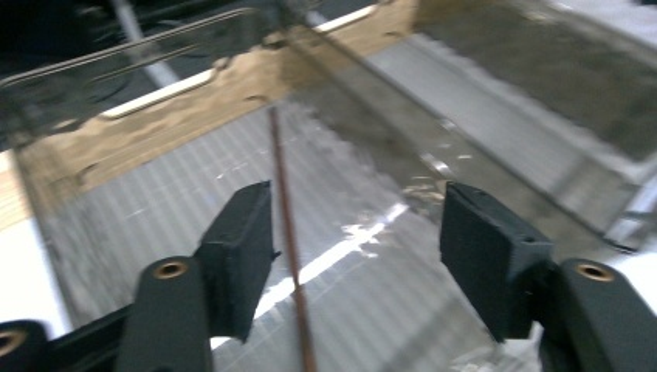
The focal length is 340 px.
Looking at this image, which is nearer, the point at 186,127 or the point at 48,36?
the point at 186,127

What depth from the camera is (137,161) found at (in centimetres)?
24.1

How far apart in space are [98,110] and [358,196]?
17.9cm

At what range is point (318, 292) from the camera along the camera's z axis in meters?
0.20

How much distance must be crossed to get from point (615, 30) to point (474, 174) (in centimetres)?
17.5

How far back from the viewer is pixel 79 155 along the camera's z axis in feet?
0.74

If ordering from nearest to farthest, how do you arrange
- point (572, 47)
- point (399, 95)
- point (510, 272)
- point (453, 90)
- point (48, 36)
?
point (510, 272) → point (399, 95) → point (572, 47) → point (453, 90) → point (48, 36)

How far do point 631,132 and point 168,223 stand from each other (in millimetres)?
341

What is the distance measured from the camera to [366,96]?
21.1 cm

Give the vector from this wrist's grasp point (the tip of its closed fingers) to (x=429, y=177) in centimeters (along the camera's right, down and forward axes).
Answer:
(4.1, -1.2, 5.4)

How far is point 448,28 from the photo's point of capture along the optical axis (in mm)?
321

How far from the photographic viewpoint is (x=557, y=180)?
25.5 cm

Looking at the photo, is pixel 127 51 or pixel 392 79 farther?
pixel 392 79

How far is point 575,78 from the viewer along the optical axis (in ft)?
0.85

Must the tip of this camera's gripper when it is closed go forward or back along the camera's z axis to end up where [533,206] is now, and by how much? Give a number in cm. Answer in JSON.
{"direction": "forward", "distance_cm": 4.3}

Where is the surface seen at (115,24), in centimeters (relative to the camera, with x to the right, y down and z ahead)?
(-91.3, -69.5, 142.9)

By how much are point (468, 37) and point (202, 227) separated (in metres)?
0.28

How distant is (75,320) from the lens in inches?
4.47

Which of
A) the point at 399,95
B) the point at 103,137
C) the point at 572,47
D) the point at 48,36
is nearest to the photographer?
the point at 399,95

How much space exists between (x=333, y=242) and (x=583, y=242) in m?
0.13

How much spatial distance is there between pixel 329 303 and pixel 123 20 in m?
1.49

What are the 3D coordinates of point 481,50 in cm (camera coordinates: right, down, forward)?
(14.0, -12.4, 30.6)

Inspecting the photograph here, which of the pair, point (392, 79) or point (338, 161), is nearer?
point (338, 161)

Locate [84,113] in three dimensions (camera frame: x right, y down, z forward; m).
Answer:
(-0.155, -0.046, 0.212)

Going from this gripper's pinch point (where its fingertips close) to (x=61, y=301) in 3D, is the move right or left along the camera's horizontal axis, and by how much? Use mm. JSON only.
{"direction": "left", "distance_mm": 103}

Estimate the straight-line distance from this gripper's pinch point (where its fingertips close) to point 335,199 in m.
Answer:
0.12

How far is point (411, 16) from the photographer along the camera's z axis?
0.34 m
